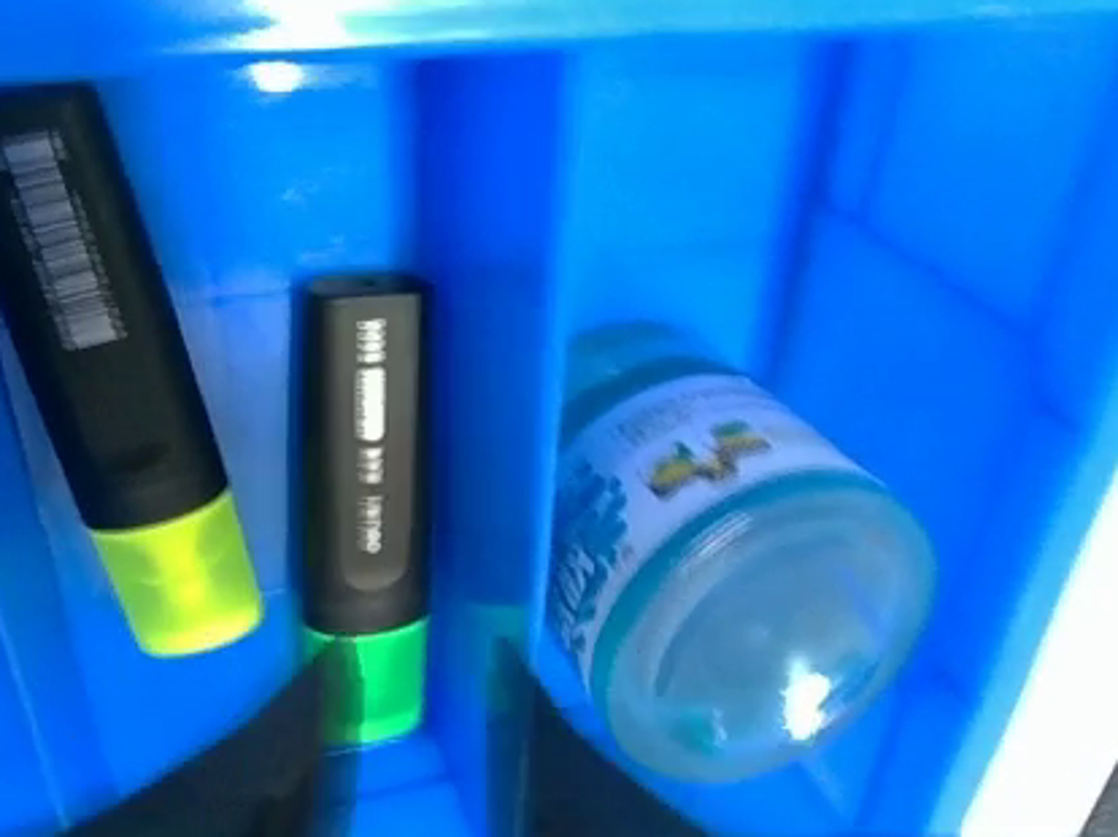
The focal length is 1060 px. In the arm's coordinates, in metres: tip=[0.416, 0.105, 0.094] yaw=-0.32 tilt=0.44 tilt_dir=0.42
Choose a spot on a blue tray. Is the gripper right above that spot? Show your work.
Blue tray: at (916, 166)
Where the gripper would land: (328, 458)
Error right in the image ≈ 0.107 m
Error up in the image ≈ 0.048 m
Image right, in the arm's axes = (cos(yaw), sin(yaw)) = (cos(-0.32), sin(-0.32)) = (0.949, -0.315)
Image up, in the arm's axes = (-sin(yaw), cos(yaw)) = (0.315, 0.949)
Move = error right × image right + error up × image up = 0.107 × (0.949, -0.315) + 0.048 × (0.315, 0.949) = (0.117, 0.012) m
Target = tip + move = (0.416, 0.105) + (0.117, 0.012) = (0.533, 0.117) m
Distance to move = √(0.117² + 0.012²) = 0.118 m
Lined up (within 0.02 m)? 0.118 ≥ 0.02, so no
